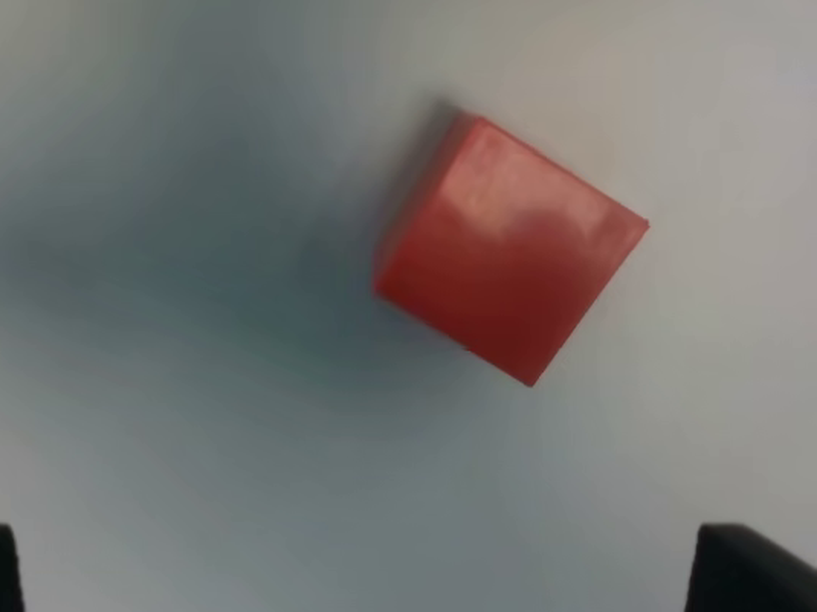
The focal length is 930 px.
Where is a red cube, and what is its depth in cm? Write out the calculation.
Position in the image: (510, 249)
Endpoints: (438, 332), (548, 159)
Apparent span = sqrt((548 - 438)**2 + (332 - 159)**2) = 205 px
True span ~ 4.0 cm
Depth = focal length * true span / apparent span = 930 * 4.0 / 205 = 18.1 cm
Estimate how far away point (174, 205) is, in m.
0.213
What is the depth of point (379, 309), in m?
0.217
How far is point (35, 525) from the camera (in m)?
0.235
